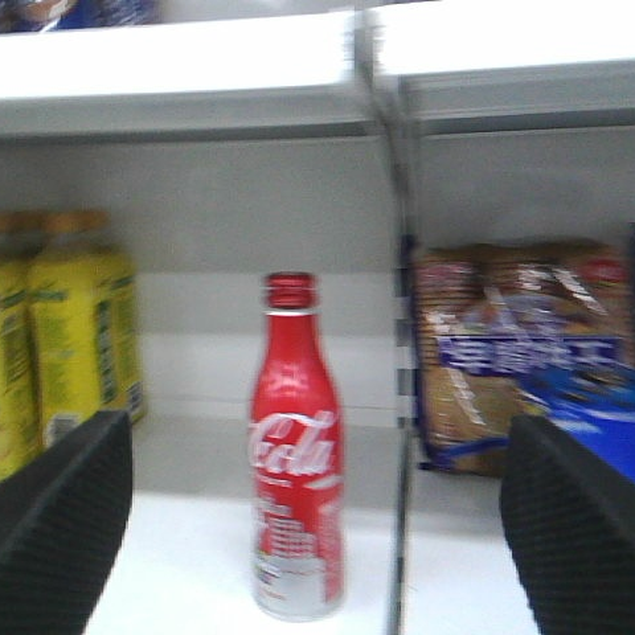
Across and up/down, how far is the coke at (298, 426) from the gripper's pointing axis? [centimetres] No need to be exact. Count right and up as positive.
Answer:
-1, -12
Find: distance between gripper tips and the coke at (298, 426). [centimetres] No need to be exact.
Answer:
23
